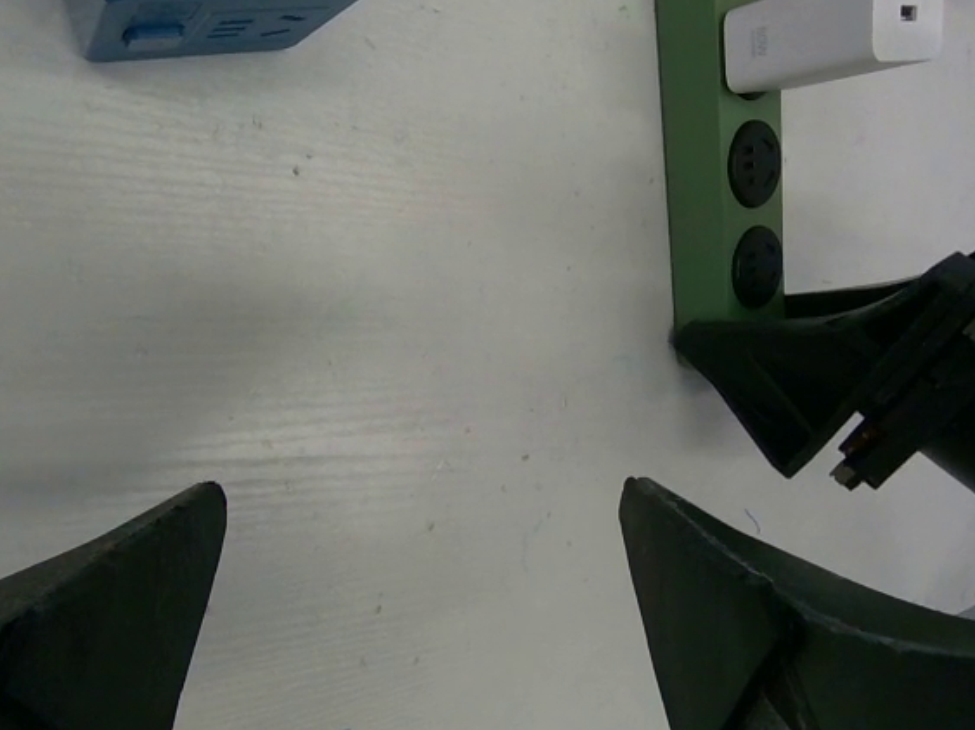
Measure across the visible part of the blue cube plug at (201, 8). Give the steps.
Actual size: about 6.7 cm
Opposite edges: (68, 8), (345, 8)
Apparent size = 345 - 68 = 277 px
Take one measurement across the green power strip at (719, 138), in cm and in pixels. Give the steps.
Actual size: about 4.9 cm
Opposite edges: (665, 141), (779, 135)
Apparent size = sqrt((779 - 665)^2 + (141 - 135)^2) = 114 px
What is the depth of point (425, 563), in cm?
26.4
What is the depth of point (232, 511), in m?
0.219
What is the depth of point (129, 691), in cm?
10.2
